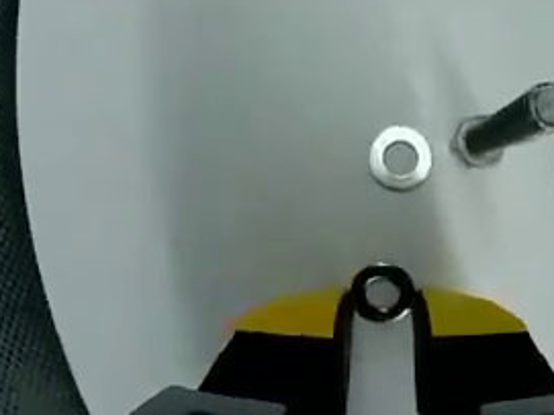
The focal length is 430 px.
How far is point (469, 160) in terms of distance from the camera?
0.123 metres

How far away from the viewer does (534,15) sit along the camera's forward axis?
11.8 cm

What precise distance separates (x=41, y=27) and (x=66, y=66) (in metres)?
0.027

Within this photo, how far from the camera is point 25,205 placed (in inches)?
6.48

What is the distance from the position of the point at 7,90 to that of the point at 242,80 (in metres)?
0.123

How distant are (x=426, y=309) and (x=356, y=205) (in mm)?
44

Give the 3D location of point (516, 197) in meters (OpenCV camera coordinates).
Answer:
(0.075, 0.000, 0.123)

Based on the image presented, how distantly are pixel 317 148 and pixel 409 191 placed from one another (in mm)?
32

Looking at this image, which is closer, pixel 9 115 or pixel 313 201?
pixel 313 201

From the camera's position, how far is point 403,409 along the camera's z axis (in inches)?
5.24

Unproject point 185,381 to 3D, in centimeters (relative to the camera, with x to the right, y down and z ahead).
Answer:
(-3.5, 6.5, 14.8)

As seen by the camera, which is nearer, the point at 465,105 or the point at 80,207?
the point at 465,105

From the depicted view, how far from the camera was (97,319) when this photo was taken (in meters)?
0.155

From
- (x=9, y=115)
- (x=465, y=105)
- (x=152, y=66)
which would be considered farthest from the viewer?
(x=9, y=115)

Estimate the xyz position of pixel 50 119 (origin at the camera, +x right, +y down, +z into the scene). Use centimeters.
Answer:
(-9.4, -2.9, 15.8)

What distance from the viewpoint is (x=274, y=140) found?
13.8 cm

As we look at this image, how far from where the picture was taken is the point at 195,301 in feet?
0.479

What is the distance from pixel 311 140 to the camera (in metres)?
0.136

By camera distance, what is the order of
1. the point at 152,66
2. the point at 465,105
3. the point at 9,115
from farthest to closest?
the point at 9,115 > the point at 152,66 > the point at 465,105

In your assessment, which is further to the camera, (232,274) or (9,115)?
(9,115)

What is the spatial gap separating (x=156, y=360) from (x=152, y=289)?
2.8 cm

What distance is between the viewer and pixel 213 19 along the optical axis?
0.142m

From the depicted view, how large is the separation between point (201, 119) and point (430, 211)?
0.265 ft
